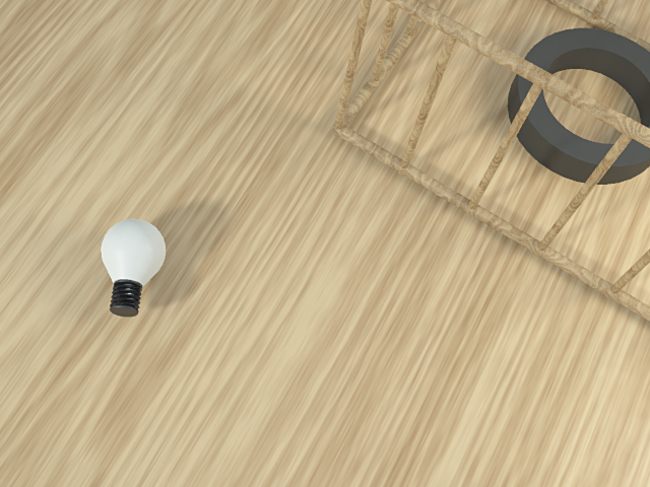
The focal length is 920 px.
Q1. Estimate how far from the lens pixel (168, 85) is. No need to be exact.
A1. 61 cm

Q2. Estimate the distance between the camera and pixel (159, 377). No need to be exact.
A2. 52 cm

Q3. From where this photo was taken, how far away is the bulb at (131, 262)? No need to be exact.
A3. 52 cm

Q4. Give me the depth of pixel (573, 4). No need to be exact.
A4. 66 cm

